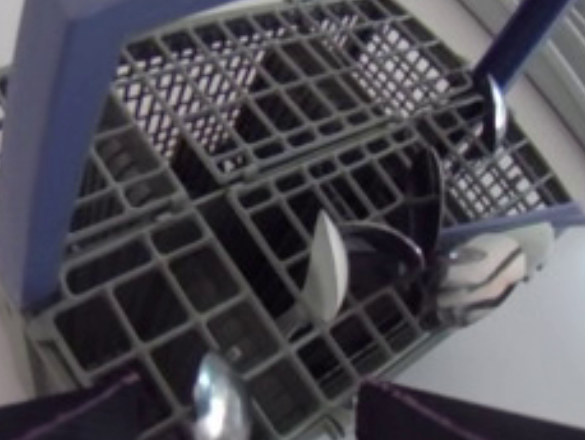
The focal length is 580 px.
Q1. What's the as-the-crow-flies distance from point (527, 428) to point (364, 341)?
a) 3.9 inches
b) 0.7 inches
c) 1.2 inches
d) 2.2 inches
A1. a

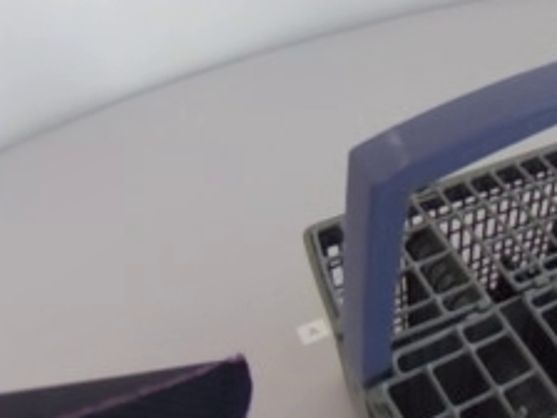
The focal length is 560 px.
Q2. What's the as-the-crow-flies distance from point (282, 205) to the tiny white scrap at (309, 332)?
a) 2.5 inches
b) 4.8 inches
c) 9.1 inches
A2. b

